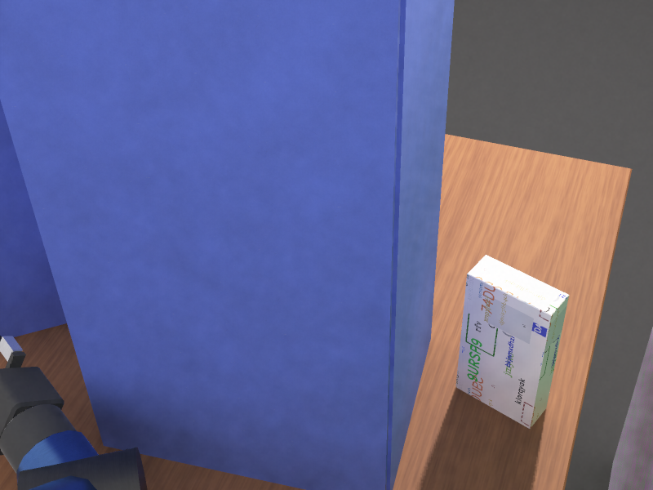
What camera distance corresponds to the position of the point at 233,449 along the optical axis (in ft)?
3.250

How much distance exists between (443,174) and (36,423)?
0.682 metres

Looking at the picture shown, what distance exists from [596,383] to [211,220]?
1.375 metres

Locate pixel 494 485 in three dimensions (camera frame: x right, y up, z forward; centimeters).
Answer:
(17.2, -24.7, 100.3)

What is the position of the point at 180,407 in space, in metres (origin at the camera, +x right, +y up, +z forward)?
(-0.144, -0.161, 0.966)

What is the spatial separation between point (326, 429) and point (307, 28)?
42.7cm

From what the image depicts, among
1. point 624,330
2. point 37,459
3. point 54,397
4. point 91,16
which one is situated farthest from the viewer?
point 624,330

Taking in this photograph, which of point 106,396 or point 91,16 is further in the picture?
point 106,396

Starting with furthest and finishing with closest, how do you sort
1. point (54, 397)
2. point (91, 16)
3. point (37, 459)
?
point (54, 397) > point (37, 459) > point (91, 16)

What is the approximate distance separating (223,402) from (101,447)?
0.191 metres

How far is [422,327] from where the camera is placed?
103.6 cm

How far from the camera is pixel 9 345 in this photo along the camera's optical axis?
3.273 feet

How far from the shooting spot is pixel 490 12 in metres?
3.061

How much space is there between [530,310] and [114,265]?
15.64 inches

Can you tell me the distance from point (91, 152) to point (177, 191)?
0.240 feet

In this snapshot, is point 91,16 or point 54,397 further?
point 54,397

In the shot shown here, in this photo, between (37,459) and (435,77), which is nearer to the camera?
(435,77)

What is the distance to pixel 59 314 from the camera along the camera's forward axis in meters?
1.169

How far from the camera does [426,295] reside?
102.4 cm

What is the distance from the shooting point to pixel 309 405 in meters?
0.908

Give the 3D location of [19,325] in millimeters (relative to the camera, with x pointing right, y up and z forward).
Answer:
(-364, -95, 1159)

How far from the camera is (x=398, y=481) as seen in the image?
101.0 cm

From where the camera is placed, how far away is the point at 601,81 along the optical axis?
2.762 meters
